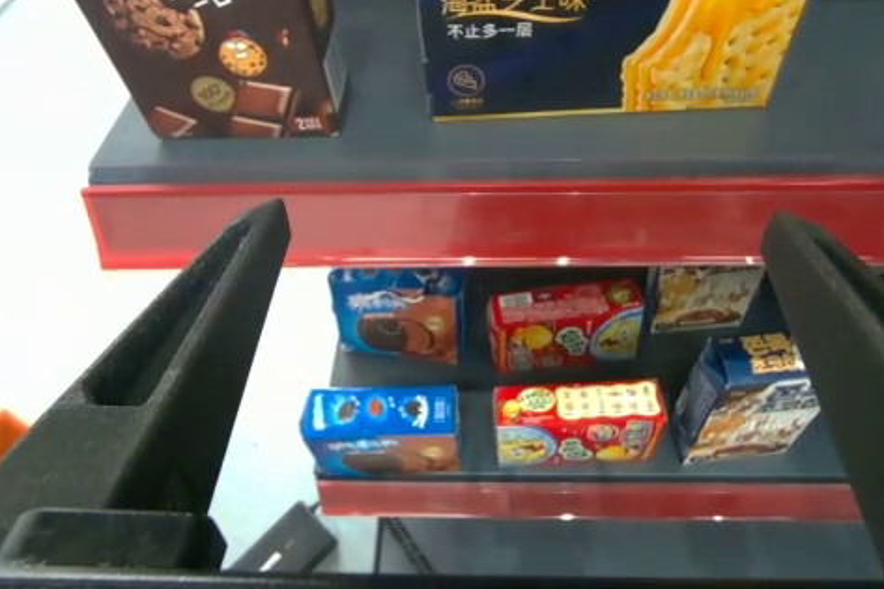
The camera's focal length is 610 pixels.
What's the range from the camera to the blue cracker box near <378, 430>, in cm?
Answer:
50.6 cm
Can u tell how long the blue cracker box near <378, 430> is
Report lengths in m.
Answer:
0.128 m
